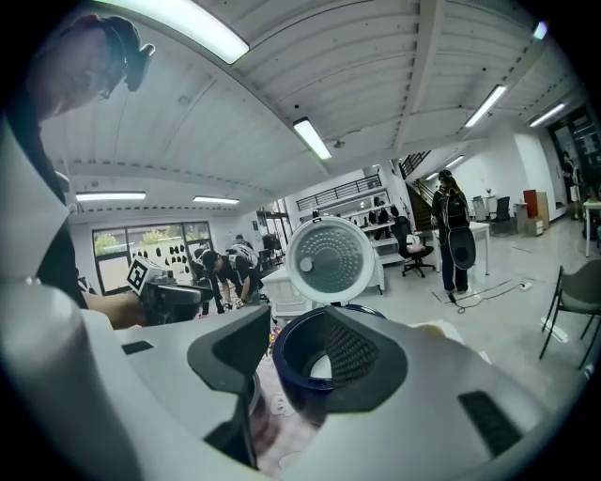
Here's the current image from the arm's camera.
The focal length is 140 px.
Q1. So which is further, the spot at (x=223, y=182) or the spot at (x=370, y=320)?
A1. The spot at (x=223, y=182).

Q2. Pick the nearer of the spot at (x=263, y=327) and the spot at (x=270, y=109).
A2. The spot at (x=263, y=327), by the look of it.

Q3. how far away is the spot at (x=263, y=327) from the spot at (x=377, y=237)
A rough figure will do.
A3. They're about 3.8 meters apart.

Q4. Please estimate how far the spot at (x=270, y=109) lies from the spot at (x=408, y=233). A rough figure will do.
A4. Just about 3.0 meters.

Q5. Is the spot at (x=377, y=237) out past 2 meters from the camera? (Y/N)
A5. Y

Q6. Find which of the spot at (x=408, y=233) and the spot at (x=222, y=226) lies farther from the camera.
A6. That would be the spot at (x=222, y=226).

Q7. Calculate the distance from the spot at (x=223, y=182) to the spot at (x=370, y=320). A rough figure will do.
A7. Just about 3.7 meters.

